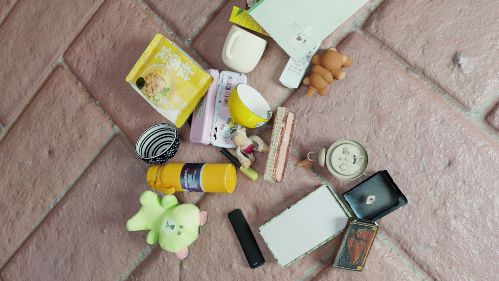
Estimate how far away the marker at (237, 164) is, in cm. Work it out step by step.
Edges: (221, 148), (257, 179)
Physical span parallel to the image plane ≈ 12.2 cm
Apparent span = √((257 − 221)² + (179 − 148)²) = 48 px
Focal length ≈ 360 px
Depth = focal length × physical span / apparent span = 360 × 12.2 / 48 = 91.5 cm
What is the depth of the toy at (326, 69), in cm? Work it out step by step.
Edges: (334, 47), (310, 97)
Physical span parallel to the image plane ≈ 13.4 cm
Apparent span = √((334 − 310)² + (97 − 47)²) = 55 px
Depth = focal length × physical span / apparent span = 360 × 13.4 / 55 = 87.7 cm
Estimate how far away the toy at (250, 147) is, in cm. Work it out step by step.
Edges: (231, 133), (254, 161)
Physical span parallel to the image plane ≈ 9.0 cm
Apparent span = √((254 − 231)² + (161 − 133)²) = 36 px
Depth = focal length × physical span / apparent span = 360 × 9.0 / 36 = 90.0 cm
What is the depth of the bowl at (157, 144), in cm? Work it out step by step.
Edges: (135, 144), (179, 144)
Physical span parallel to the image plane ≈ 12.0 cm
Apparent span = 179 − 135 = 44 px
Depth = focal length × physical span / apparent span = 360 × 12.0 / 44 = 98.2 cm
